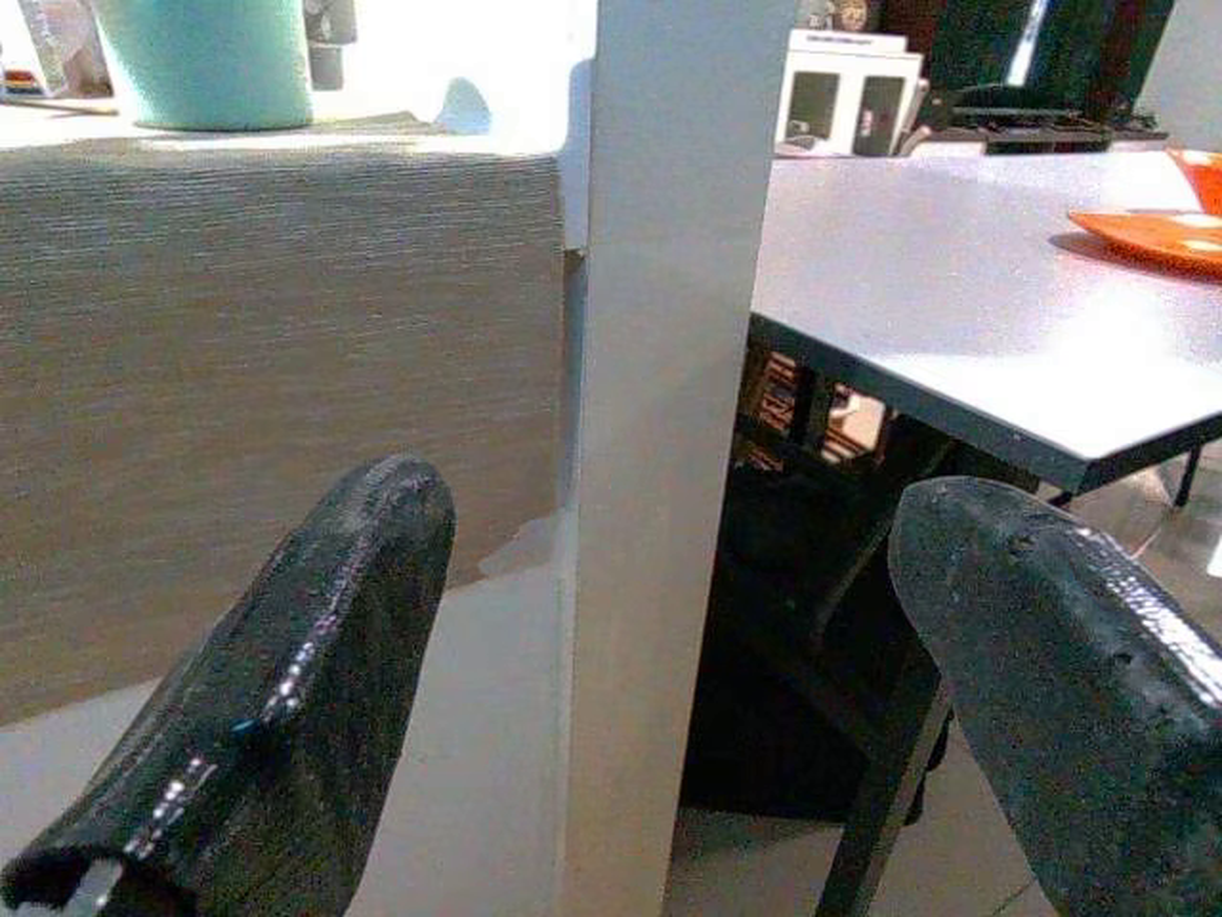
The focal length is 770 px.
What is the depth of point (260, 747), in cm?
5.7
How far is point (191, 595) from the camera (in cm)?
28.2
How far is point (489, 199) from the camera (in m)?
0.276
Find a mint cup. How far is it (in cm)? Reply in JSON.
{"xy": [197, 65], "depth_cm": 30.3}
